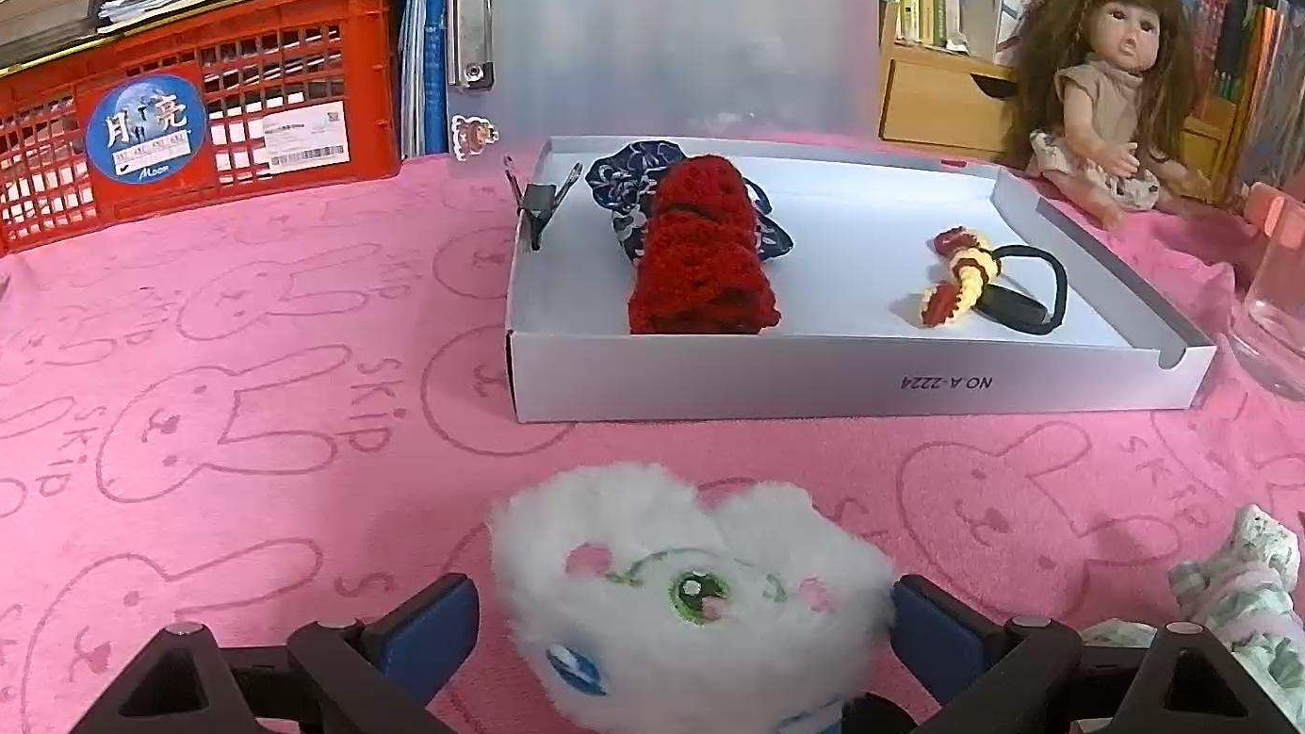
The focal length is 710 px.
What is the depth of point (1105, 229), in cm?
44.1
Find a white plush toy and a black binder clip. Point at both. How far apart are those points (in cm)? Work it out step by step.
White plush toy: pixel (725, 632), depth ≈ 12.1 cm
Black binder clip: pixel (536, 203), depth ≈ 29.4 cm
Offset across the image ≈ 15.0 cm
Depth offset = 29.4 - 12.1 = 17.3 cm
Total distance = √(offset across the image² + depth offset²) = √(15.0² + 17.3²) = 22.9 cm
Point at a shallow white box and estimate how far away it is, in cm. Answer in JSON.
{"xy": [850, 351], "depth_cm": 22.2}
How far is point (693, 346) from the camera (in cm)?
21.4
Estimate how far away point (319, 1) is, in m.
0.334
